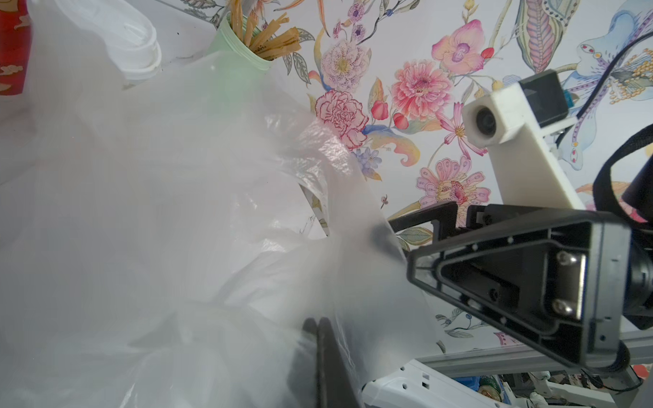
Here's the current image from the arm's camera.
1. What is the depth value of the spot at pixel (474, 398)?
Around 31.4 centimetres.
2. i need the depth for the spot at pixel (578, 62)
Around 39.7 centimetres.
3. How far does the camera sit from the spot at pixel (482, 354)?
Around 55.4 centimetres.
